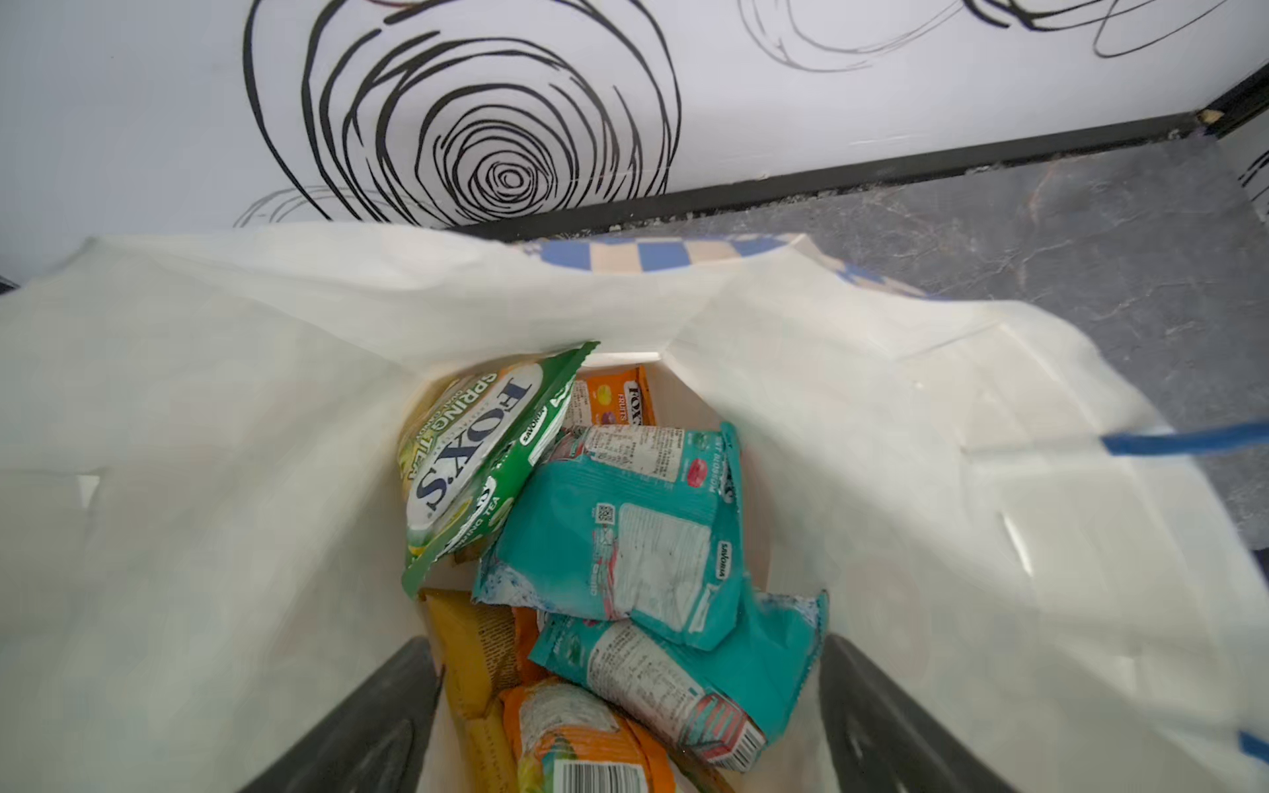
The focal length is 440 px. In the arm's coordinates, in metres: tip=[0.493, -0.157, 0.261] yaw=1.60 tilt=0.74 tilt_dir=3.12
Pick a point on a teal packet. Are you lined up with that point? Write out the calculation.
Teal packet: at (618, 540)
Where the gripper would land if lowered vertically: (613, 581)
Gap right in the image ≈ 0.004 m
Gap up in the image ≈ 0.020 m
Image right, in the arm's axes = (cos(yaw), sin(yaw)) = (cos(1.60), sin(1.60)) = (-0.029, 1.000)
Image up, in the arm's axes = (-sin(yaw), cos(yaw)) = (-1.000, -0.029)
Move = gap right × image right + gap up × image up = 0.004 × (-0.029, 1.000) + 0.020 × (-1.000, -0.029) = (-0.020, 0.003) m
Target = tip + move = (0.493, -0.157) + (-0.020, 0.003) = (0.473, -0.154) m
Distance to move = √((-0.020)² + 0.003²) = 0.02022 m
Lined up (within 0.02 m)? 0.02022 ≥ 0.02, so no
